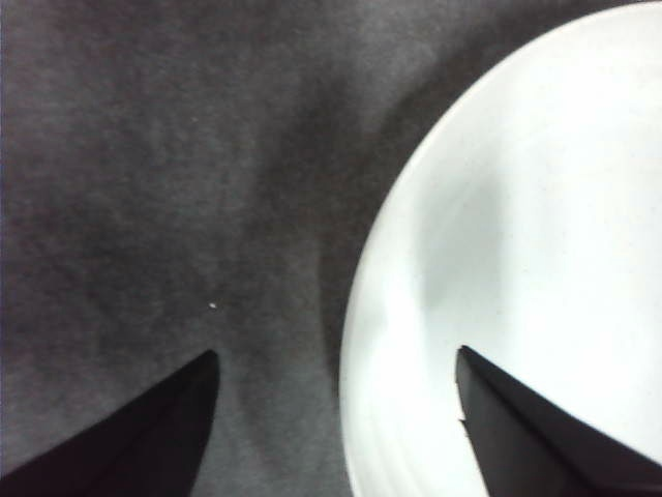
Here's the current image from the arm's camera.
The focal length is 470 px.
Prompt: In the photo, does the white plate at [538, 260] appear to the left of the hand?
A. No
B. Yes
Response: A

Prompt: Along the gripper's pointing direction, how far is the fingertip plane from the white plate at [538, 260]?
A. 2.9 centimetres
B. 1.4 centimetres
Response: A

